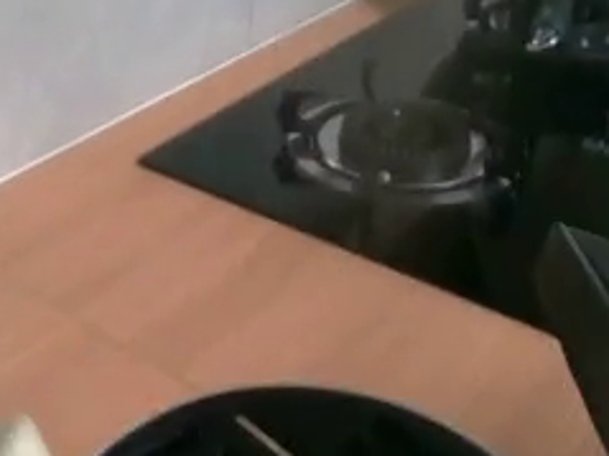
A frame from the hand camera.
> I need to know which is nearer the camera, the surface at 29,123 or the surface at 8,304.
The surface at 8,304
> What's the z-distance of the surface at 299,222 from the camera?
Approx. 645 mm
> So how far is the surface at 29,123 from the surface at 459,85?
Approx. 400 mm
> From this vantage point, how far off is the surface at 340,439?
Approx. 248 mm
> Compute the norm of the vector from the surface at 340,439 to the surface at 8,304.
Approx. 414 mm
